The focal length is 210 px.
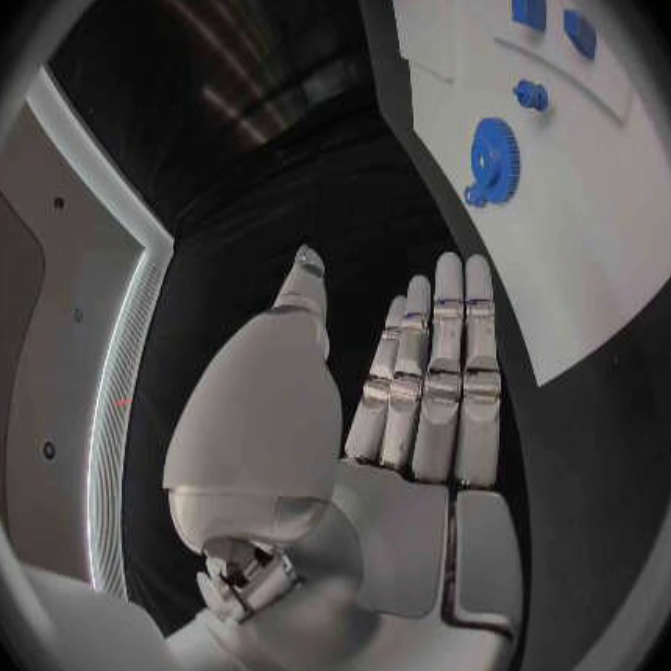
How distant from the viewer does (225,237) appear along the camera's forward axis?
124.3cm

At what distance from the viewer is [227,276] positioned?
1.092m

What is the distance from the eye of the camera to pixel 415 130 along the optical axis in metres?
0.290

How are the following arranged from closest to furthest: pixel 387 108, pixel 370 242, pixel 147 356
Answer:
pixel 387 108 → pixel 370 242 → pixel 147 356

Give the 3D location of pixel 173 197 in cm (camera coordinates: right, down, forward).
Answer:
(-132.8, -92.2, 131.8)

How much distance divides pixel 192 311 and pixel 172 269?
0.666 m

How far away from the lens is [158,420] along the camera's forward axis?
94.0cm

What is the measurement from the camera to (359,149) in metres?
1.096

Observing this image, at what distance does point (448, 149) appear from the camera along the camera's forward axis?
204mm

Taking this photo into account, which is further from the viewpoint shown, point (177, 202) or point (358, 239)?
point (177, 202)

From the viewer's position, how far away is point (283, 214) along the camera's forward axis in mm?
1101

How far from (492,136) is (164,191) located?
2.059m

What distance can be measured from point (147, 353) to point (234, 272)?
2.967 ft

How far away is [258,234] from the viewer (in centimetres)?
111.9

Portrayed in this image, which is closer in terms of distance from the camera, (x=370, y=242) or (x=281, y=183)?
(x=370, y=242)

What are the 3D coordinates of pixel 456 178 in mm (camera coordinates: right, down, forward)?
(149, -156, 211)

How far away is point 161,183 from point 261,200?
938mm

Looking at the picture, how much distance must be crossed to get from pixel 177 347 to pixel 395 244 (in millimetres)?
1266

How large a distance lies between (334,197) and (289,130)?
585mm

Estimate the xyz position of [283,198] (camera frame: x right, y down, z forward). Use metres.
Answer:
(-0.312, -0.656, 1.155)

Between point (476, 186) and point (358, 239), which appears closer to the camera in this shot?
point (476, 186)

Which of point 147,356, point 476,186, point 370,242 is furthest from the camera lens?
point 147,356

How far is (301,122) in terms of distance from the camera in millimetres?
1088
